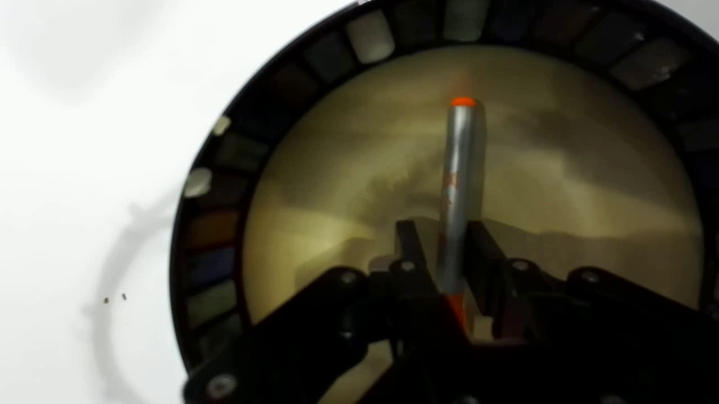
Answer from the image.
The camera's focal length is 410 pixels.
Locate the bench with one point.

not in view

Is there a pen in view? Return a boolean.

true

